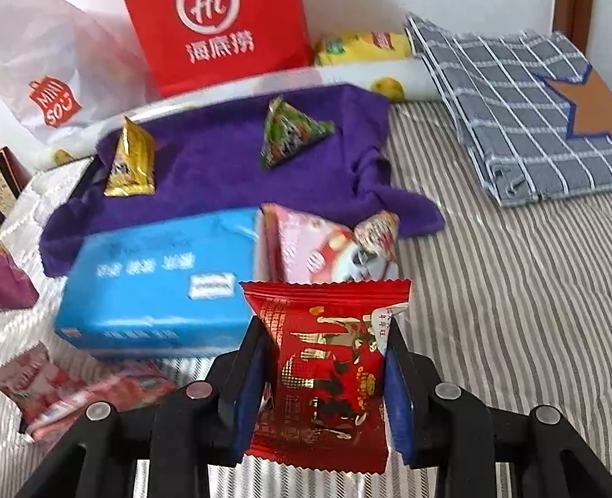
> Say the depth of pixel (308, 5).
43.9 cm.
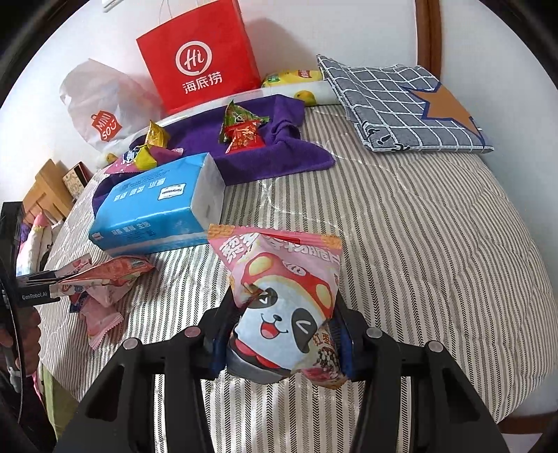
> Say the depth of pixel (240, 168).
23.4 cm.
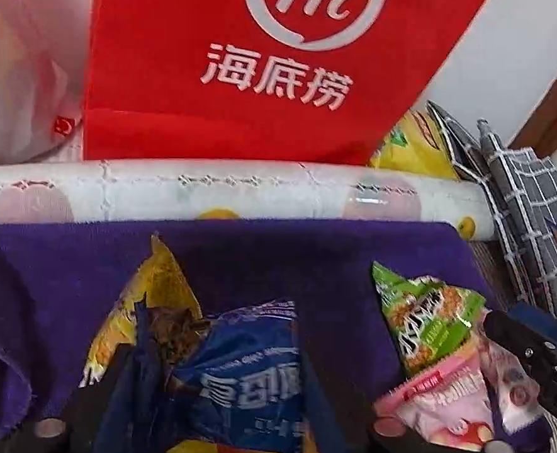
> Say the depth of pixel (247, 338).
10.5 cm.
